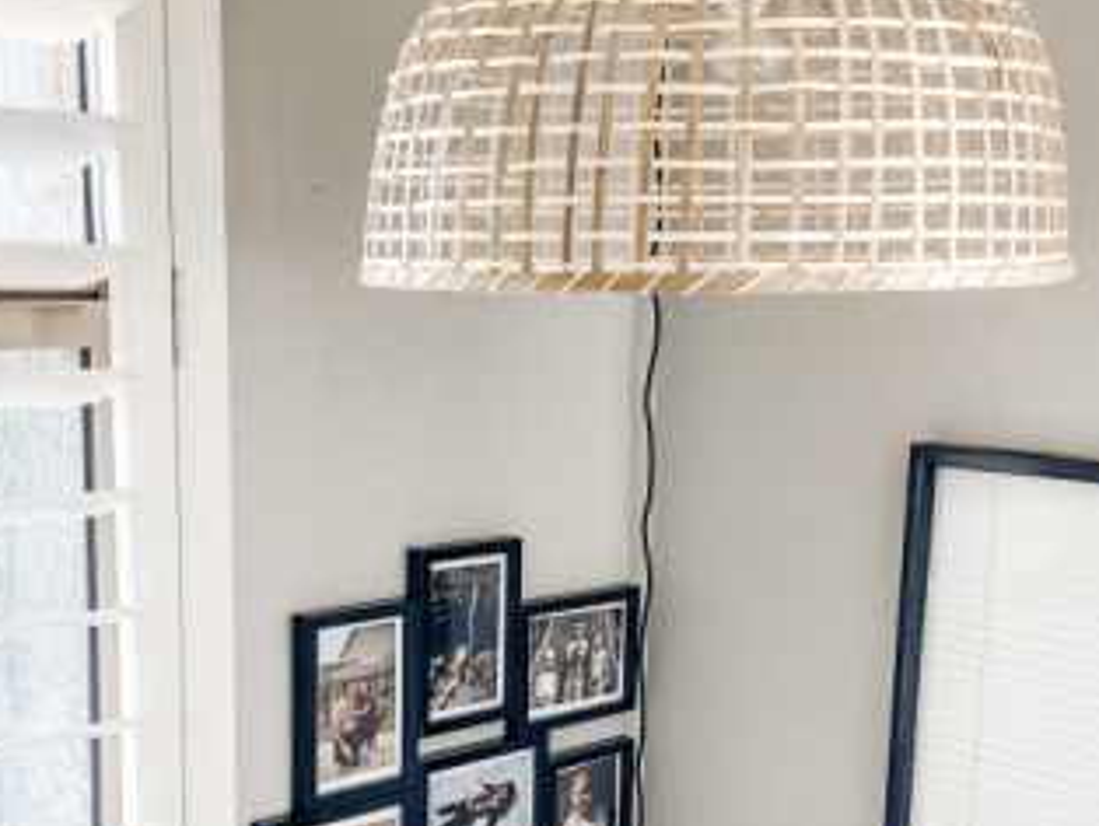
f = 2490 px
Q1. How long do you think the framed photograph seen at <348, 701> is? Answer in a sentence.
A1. Along its longest axis, the framed photograph seen at <348, 701> measures 16 cm.

